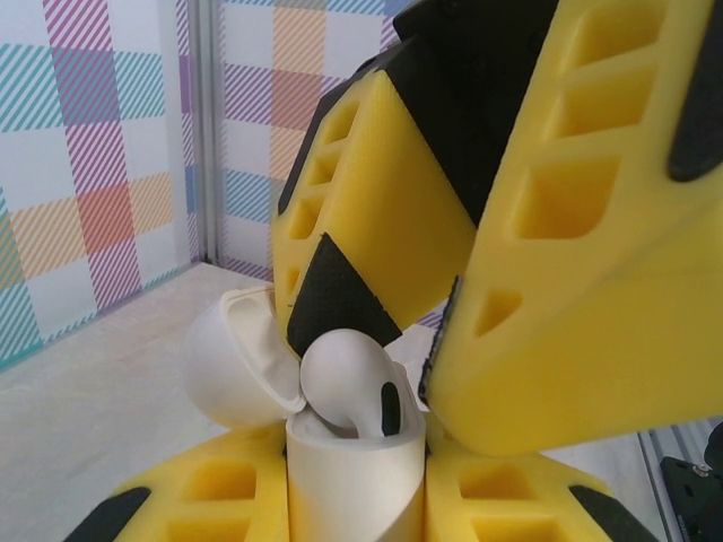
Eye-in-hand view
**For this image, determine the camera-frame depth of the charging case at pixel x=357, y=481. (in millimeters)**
57 mm

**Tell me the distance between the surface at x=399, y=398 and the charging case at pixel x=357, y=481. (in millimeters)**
16 mm

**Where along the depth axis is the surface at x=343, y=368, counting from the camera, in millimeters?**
66 mm

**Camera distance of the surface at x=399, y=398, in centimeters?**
6.9 cm

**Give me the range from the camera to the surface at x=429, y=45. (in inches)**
3.9 in

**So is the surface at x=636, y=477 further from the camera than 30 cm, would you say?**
Yes

